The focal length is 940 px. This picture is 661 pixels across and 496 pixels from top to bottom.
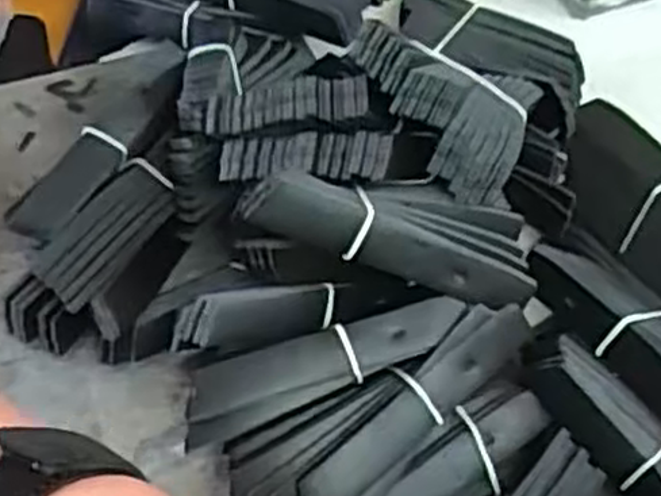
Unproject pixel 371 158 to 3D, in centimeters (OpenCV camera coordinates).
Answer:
(1.6, -3.5, 37.9)

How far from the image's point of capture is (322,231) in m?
0.37

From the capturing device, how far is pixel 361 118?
0.38m

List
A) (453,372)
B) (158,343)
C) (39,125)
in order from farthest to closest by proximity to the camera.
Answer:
(39,125) > (158,343) > (453,372)

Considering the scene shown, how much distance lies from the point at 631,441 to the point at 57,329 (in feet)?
0.83

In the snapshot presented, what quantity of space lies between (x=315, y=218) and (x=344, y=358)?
0.06 metres

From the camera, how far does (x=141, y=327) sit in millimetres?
421

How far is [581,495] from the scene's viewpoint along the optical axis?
1.201ft

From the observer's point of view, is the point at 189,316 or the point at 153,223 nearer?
the point at 189,316

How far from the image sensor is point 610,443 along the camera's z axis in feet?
1.20

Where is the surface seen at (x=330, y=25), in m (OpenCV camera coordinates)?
(-0.001, -0.121, 0.519)

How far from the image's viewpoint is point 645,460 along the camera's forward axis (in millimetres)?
358

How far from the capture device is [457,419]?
0.38 meters

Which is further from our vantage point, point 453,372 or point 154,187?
point 154,187

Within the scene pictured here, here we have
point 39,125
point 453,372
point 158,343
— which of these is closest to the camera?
point 453,372

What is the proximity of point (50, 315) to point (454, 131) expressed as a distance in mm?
198

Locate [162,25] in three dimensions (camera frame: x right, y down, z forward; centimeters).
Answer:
(-9.7, -12.9, 54.6)

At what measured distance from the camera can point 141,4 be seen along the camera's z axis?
54.5 centimetres

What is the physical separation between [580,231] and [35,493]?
0.32 metres

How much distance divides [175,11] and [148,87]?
122mm

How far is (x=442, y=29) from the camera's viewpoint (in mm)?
553

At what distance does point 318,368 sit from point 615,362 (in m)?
0.13

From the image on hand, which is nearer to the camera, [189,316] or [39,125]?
[189,316]
